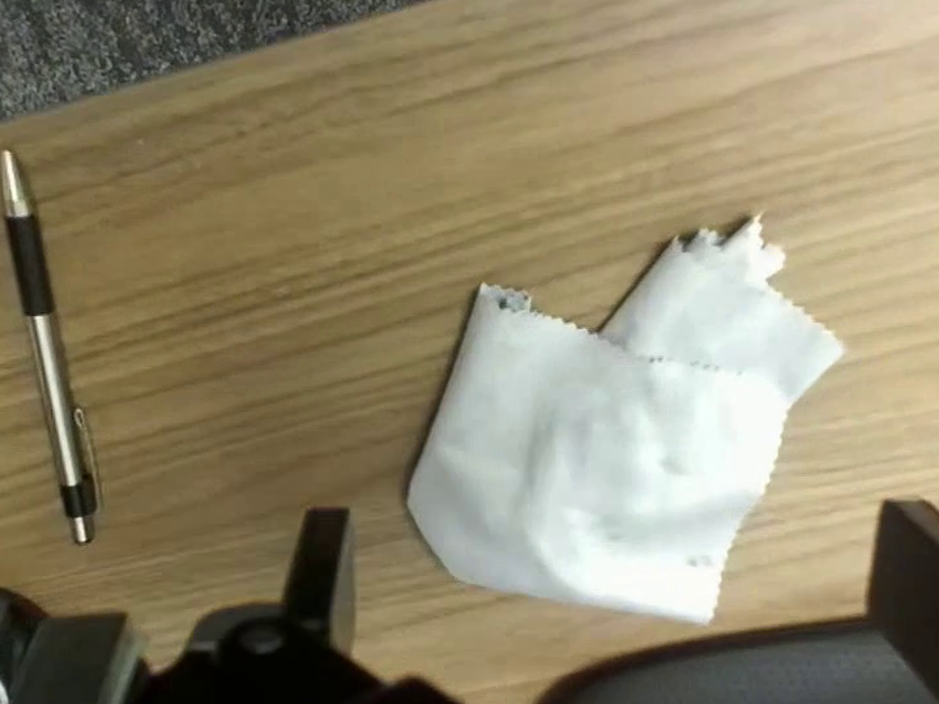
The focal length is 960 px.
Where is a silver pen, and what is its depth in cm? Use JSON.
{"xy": [63, 416], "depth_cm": 30.6}
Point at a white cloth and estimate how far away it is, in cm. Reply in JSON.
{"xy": [604, 442], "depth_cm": 29.9}
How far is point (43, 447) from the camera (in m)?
0.32
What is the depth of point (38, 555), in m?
0.34
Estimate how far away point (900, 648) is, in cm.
15.3
